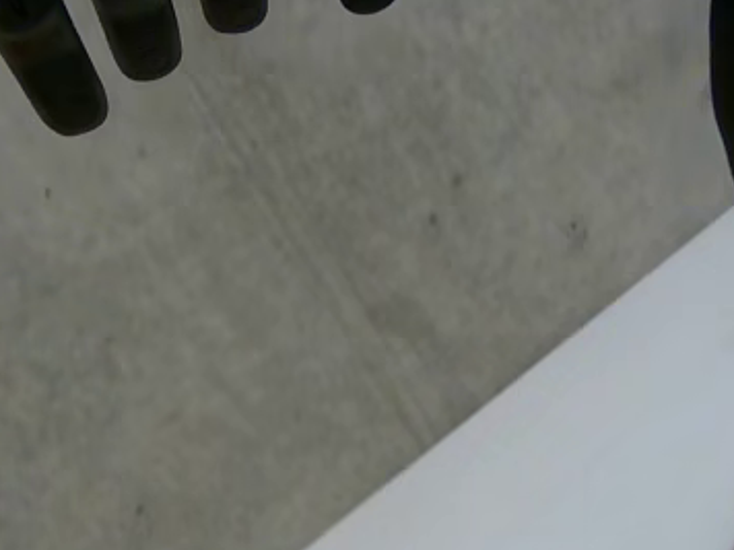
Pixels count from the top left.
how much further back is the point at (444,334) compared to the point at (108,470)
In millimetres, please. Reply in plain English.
By about 95 millimeters.
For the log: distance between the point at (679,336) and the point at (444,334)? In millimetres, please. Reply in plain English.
About 182 millimeters, straight-line.
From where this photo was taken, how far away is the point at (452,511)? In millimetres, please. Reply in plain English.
Depth: 547 millimeters.
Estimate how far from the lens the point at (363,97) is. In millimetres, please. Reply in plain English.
Its depth is about 641 millimeters.
